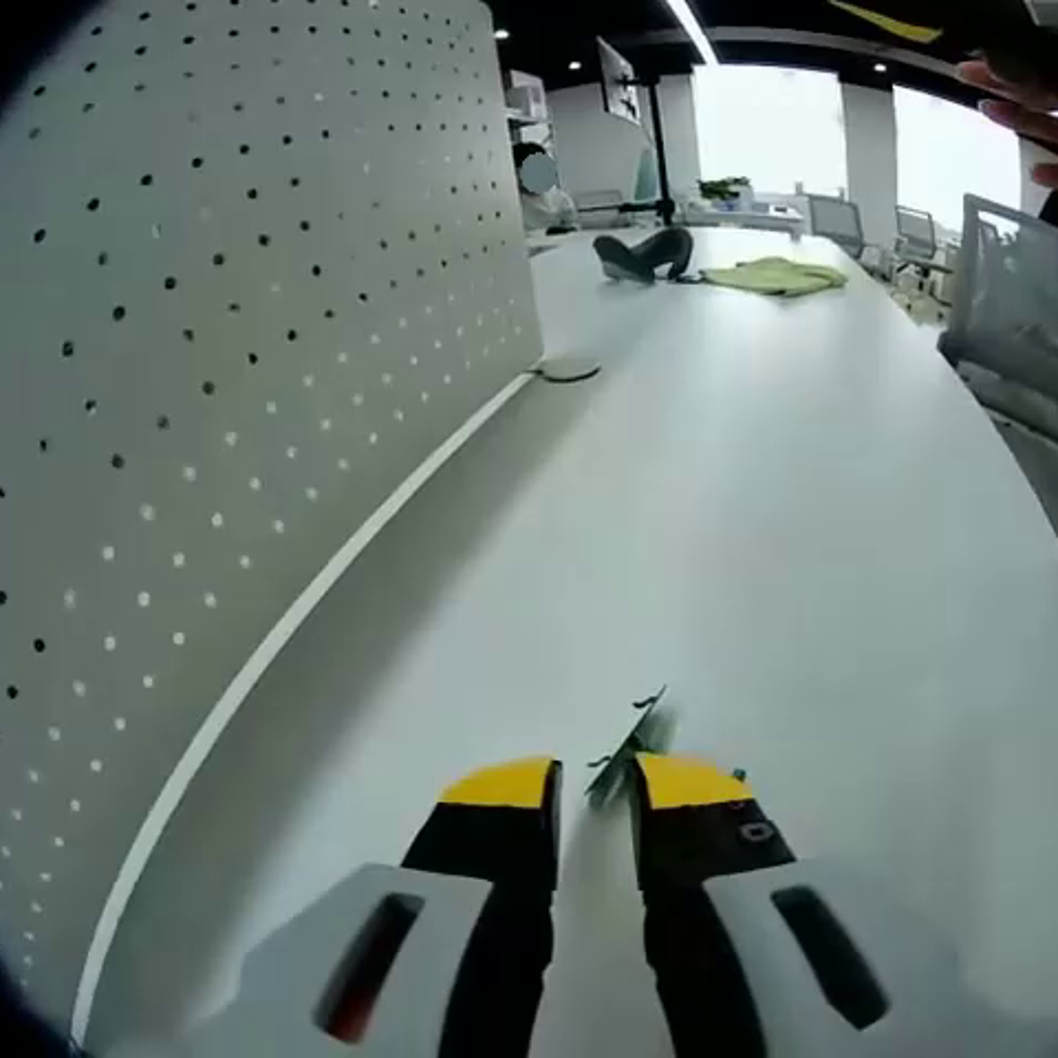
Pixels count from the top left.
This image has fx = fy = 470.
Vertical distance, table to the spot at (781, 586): 0 mm
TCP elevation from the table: 36 mm
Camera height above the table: 156 mm
